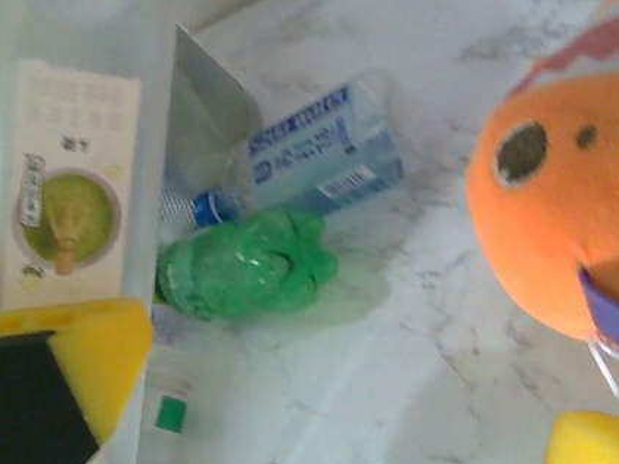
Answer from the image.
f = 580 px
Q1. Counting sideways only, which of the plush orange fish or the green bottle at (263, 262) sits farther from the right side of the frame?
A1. The green bottle.

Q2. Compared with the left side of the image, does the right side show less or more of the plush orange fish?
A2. More.

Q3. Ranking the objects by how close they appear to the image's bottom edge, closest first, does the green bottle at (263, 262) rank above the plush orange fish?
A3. Yes.

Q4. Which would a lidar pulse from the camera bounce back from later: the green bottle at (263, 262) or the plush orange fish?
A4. The green bottle.

